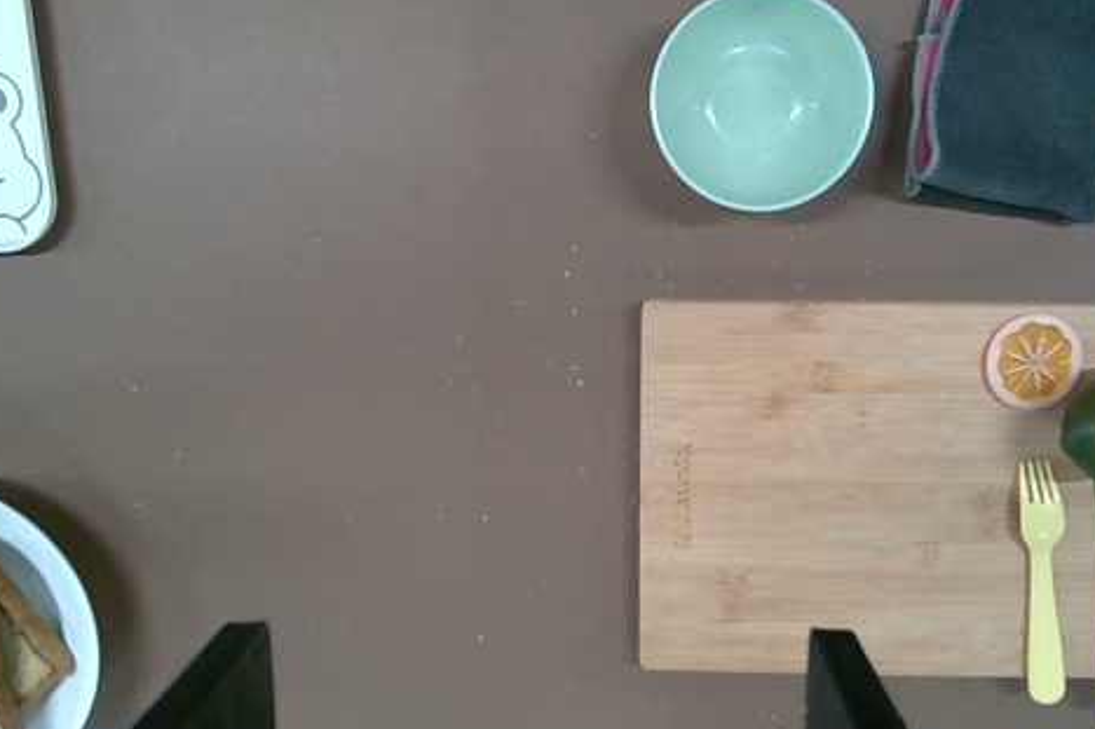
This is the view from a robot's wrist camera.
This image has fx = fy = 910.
Which would need a bigger patch of clear table to be put down, the orange slice at x=1032, y=357 or the green bowl at x=760, y=87?
A. the green bowl
B. the orange slice
-> A.
To hold on to the green bowl at x=760, y=87 with a single half-width crop, which side should I cut away, right or left?
A. right
B. left
-> B.
If both sat the same distance from one lamp, which of the green bowl at x=760, y=87 or the orange slice at x=1032, y=357 would cast the smaller shadow?
A. the orange slice
B. the green bowl
-> A.
